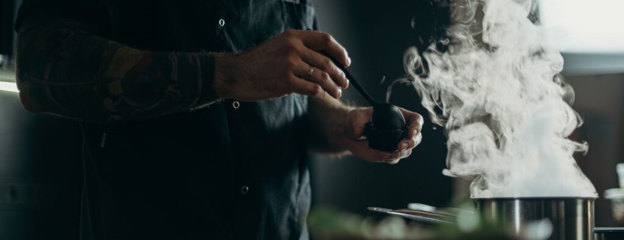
Please tell me the depth of the black spoon as seen from the camera. No need to be exact. Spell it out. one thousand seventy-two millimetres
How far is the black bowl from me, looking through this camera? No need to be exact. Spell it out. one thousand seventy-six millimetres
Between the black bowl near <384, 137> and the black spoon near <382, 118>, what's the distance? No need to be exact. Spell it out. twenty-four millimetres
I'd like the distance from the camera to the surface at <150, 169>. No need to be exact. Spell it out. one thousand ninety-two millimetres
Say which is nearer to the lens: the surface at <212, 86> or the surface at <72, 193>. the surface at <212, 86>
What's the straight distance from the surface at <212, 86> over to the surface at <214, 36>? No need to be exact. Spell it out. one hundred thirty-six millimetres
Need depth of the surface at <214, 36> from the camera. No need to be exact. Spell it out. one thousand one hundred forty-two millimetres
